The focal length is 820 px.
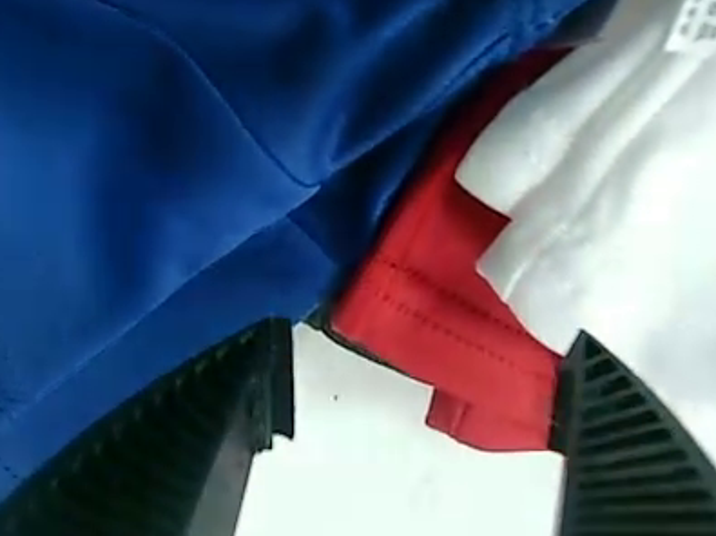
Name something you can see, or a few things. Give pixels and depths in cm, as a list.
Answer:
- blue shirt (106, 71): 14.5 cm
- red garment (439, 323): 15.4 cm
- small label (706, 2): 12.0 cm

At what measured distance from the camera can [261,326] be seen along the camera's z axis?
130 mm

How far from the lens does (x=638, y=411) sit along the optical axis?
108mm

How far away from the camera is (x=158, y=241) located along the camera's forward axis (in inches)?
6.07

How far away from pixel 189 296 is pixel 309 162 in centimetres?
4.0

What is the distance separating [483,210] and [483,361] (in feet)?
0.095

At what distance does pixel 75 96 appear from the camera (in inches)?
5.78

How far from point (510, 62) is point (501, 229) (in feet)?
0.098

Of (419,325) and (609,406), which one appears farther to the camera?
(419,325)

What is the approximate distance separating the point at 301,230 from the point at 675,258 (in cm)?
6.7

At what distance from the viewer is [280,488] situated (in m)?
0.195

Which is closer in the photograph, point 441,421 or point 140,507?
point 140,507

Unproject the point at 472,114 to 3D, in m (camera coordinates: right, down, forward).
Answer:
(0.020, -0.027, 0.145)

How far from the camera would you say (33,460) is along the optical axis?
170 mm

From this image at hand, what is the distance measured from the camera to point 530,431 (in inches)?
6.36

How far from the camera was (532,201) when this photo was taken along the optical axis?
13.5 centimetres

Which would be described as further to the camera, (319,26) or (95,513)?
(319,26)

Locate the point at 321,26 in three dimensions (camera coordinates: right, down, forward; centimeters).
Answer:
(-0.6, -4.2, 13.9)
